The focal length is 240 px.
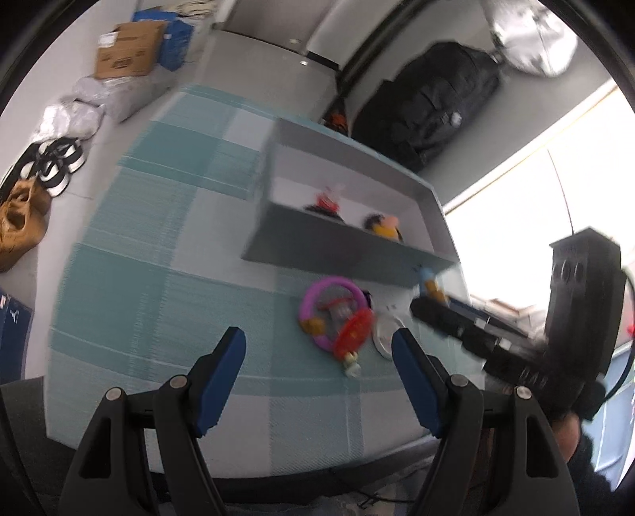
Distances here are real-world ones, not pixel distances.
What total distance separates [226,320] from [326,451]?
4.33 inches

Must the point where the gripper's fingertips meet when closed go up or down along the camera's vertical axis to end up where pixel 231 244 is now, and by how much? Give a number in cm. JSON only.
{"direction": "up", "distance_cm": 5.4}

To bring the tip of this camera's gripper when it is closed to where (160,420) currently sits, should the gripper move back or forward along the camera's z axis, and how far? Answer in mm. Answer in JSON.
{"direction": "back", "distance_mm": 81}

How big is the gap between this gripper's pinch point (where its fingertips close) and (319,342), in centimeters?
3.0

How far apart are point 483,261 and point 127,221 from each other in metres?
0.88

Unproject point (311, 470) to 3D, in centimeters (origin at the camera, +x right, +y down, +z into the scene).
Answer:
(-0.4, 13.1, 12.1)

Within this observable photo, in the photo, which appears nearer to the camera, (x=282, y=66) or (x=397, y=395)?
(x=397, y=395)

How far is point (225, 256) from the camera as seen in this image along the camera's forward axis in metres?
0.16

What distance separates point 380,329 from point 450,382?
0.13 metres

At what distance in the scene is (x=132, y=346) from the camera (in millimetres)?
104

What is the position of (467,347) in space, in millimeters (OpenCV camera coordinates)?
(87, 44, 117)

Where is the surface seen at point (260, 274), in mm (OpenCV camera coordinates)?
(-39, 2, 168)

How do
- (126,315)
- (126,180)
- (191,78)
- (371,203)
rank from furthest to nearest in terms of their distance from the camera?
(191,78), (371,203), (126,180), (126,315)

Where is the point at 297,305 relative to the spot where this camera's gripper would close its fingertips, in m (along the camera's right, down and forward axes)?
(-0.013, -0.010, 0.041)

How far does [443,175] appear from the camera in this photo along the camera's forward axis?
491 millimetres

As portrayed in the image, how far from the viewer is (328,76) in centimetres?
162.0

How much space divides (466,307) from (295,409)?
15.8cm

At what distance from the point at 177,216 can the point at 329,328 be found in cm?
13.7

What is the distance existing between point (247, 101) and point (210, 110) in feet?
0.20

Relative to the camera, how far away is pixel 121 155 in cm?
13.8

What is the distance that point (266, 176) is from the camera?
13.9cm

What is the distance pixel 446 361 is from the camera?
226 mm

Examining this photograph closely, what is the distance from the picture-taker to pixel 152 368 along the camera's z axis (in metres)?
0.11

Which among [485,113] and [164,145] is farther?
[485,113]

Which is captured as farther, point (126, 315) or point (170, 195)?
point (170, 195)

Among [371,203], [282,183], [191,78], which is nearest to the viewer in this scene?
[282,183]

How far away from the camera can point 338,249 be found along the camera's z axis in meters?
0.16
